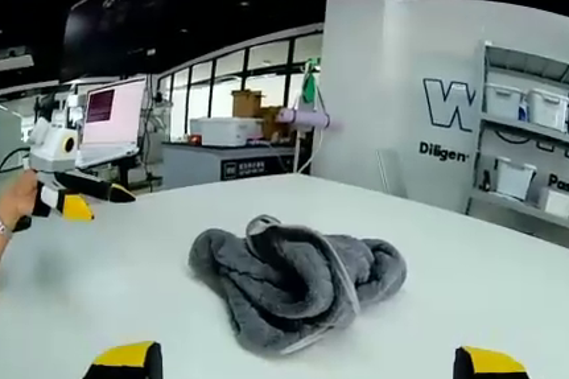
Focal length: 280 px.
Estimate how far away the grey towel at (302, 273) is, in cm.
32.4
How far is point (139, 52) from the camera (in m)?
4.28
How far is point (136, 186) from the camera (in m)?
3.81
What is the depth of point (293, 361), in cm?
24.9
